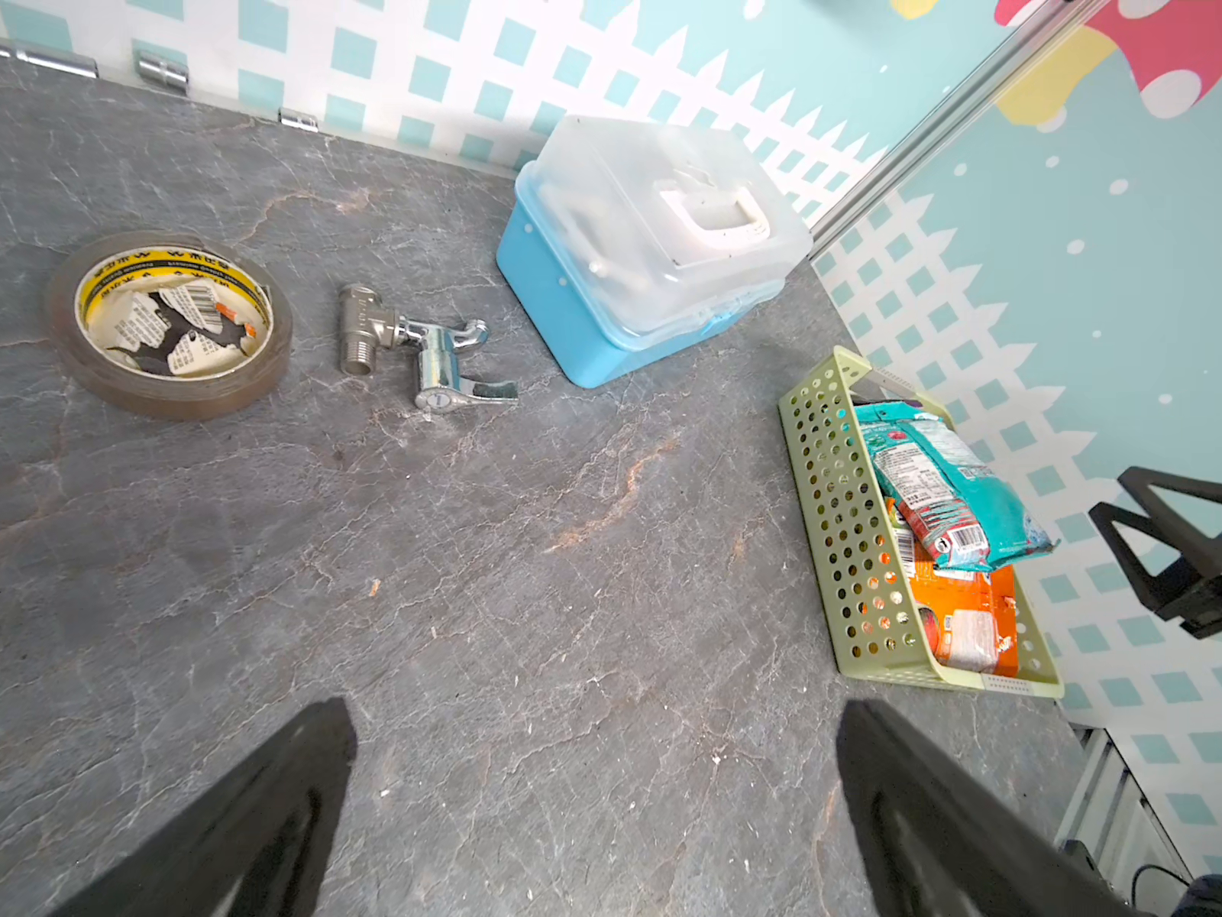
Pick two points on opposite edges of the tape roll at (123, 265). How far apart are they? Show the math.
Real size ~ 10.0 cm
Opposite edges: (158, 416), (176, 233)
Size in pixels = sqrt((176 - 158)**2 + (416 - 233)**2) = 184 px
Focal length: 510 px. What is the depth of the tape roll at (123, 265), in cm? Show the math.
Depth = focal length * real size / size in pixels = 510 * 10.0 / 184 = 27.7 cm
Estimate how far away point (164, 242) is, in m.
0.277
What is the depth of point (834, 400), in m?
0.500
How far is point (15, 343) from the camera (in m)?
0.243
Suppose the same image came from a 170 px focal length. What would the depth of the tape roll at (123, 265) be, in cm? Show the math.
Depth = focal length * real size / size in pixels = 170 * 10.0 / 184 = 9.2 cm
